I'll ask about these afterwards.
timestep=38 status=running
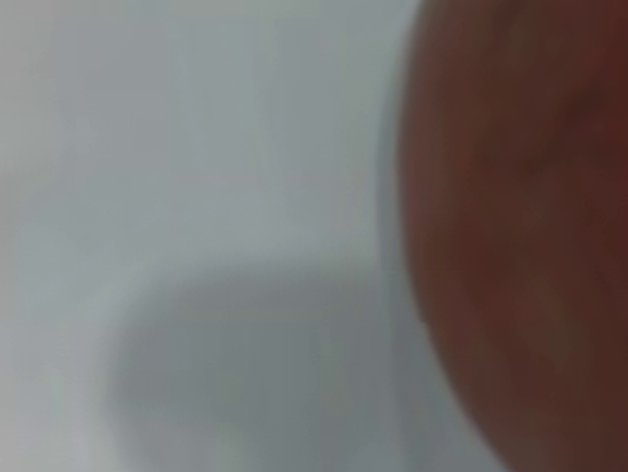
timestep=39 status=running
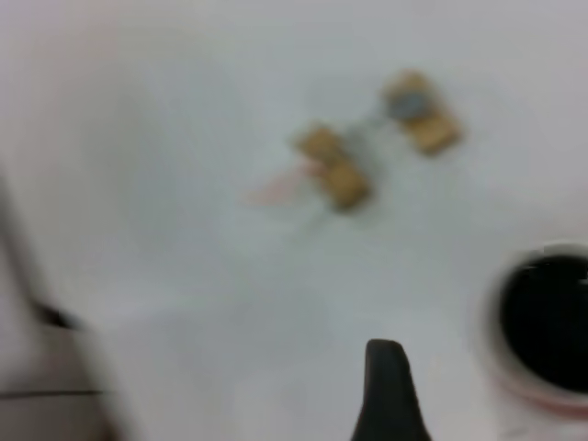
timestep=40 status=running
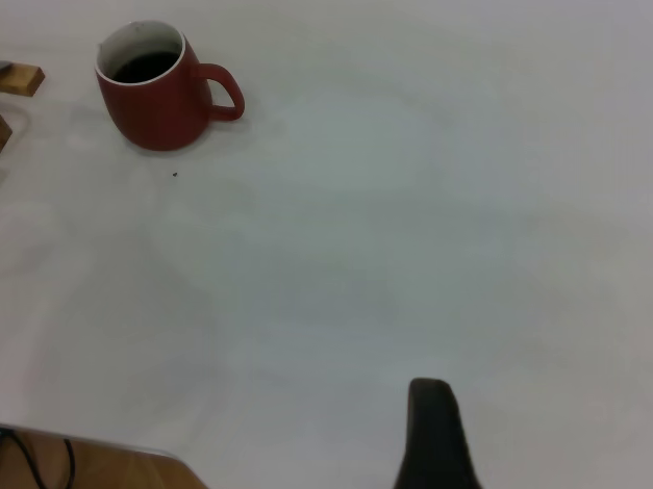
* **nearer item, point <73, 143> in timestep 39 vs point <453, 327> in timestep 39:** point <453, 327> in timestep 39
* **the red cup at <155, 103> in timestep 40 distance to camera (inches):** 21
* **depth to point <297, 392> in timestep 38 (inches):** 7
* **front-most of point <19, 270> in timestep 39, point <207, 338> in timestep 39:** point <207, 338> in timestep 39
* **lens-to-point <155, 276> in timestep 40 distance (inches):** 21
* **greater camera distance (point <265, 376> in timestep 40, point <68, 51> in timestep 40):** point <68, 51> in timestep 40
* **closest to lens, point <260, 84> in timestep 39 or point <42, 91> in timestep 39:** point <260, 84> in timestep 39
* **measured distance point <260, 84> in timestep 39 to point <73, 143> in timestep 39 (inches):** 8
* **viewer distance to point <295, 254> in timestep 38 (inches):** 7
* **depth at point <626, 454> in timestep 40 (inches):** 18
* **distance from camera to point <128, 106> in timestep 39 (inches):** 22
